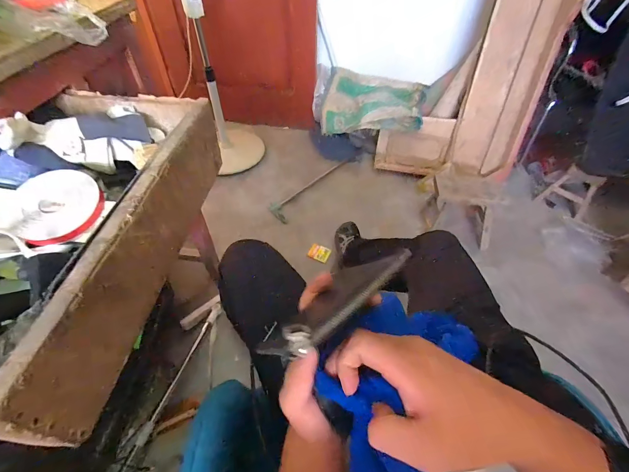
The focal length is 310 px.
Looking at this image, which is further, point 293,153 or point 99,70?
point 293,153

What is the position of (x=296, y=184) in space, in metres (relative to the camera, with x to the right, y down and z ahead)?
(-0.086, -0.252, 1.537)

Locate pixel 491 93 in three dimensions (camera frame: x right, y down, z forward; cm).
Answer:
(75.6, -60.9, 132.8)

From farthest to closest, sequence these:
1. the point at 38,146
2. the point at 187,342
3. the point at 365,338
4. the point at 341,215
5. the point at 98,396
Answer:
the point at 341,215
the point at 187,342
the point at 38,146
the point at 98,396
the point at 365,338

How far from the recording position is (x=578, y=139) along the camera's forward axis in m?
1.264

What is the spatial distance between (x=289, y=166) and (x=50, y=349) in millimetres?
1457

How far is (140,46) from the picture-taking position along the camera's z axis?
155.7 cm

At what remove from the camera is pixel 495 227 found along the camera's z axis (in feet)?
3.841

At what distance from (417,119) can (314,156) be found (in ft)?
1.783

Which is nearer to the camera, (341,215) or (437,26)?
(341,215)

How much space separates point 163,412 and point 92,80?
77.7 cm

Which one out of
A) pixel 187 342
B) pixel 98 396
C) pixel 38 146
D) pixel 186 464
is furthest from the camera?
pixel 187 342

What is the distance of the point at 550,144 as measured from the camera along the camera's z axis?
140.3cm

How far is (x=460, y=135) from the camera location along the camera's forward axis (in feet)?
4.674

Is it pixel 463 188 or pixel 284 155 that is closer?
pixel 463 188

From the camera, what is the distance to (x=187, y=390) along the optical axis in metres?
0.871

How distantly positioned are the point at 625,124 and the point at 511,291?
0.692 m

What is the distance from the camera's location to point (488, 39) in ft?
4.147

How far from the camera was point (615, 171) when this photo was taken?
3.753ft

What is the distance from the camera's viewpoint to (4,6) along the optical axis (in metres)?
0.408

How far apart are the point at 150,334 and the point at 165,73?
1.414 metres

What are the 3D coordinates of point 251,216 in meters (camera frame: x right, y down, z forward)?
(-0.272, -0.083, 1.354)

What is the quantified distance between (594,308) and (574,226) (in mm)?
390
